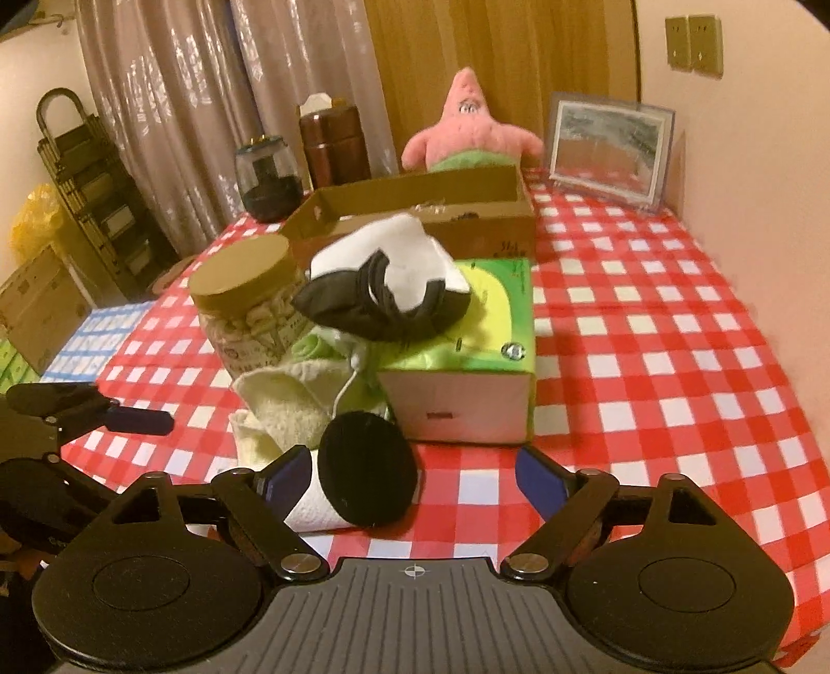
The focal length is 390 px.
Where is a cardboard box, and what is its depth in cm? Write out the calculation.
Position in the image: (465, 384)
Endpoints: (379, 352), (534, 352)
Size in the image = 534 - 379 = 155 px
Physical size: about 9.4 cm
Distance = focal length * physical size / size in the image = 390 * 9.4 / 155 = 23.7 cm
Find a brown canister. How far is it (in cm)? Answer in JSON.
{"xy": [332, 134], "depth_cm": 56.3}
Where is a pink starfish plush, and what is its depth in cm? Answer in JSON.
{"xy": [468, 137], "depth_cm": 53.1}
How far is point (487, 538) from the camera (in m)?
0.221
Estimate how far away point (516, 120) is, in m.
0.619
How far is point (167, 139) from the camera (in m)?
1.459
